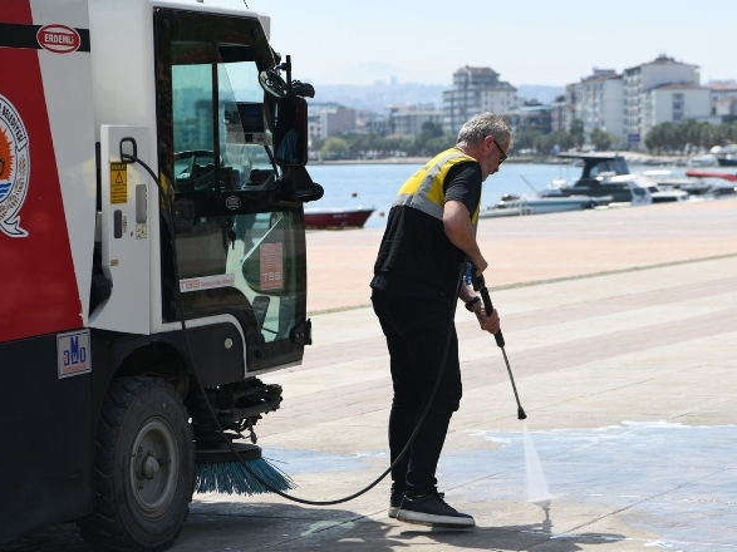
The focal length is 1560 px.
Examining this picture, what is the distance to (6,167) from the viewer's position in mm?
5734

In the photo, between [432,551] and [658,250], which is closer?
[432,551]

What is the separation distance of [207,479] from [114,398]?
1.06 meters

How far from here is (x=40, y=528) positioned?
6.00 meters

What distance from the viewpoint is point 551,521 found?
706 centimetres

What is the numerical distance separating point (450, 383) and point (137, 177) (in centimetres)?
171

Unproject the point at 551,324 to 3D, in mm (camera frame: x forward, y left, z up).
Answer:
(15879, -1878, -496)

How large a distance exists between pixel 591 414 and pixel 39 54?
527 cm

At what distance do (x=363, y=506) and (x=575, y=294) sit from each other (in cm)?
1189

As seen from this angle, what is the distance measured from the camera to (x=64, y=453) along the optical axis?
239 inches

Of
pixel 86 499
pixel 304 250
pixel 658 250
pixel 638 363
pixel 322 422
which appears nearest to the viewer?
pixel 86 499

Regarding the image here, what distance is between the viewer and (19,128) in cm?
581

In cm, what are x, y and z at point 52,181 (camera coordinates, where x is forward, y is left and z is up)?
(597, 120, 36)

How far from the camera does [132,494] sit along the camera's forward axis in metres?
6.44

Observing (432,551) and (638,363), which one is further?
(638,363)

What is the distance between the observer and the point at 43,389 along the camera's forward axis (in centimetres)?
590

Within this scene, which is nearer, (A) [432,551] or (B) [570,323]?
(A) [432,551]

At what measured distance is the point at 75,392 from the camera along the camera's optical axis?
610cm

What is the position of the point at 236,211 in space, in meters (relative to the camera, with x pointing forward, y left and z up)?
(6.97, 0.59, 0.29)

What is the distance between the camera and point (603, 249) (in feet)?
91.9

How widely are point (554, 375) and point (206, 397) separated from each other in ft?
18.4

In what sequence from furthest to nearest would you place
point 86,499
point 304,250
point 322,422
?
point 322,422, point 304,250, point 86,499

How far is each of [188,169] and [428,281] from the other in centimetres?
119
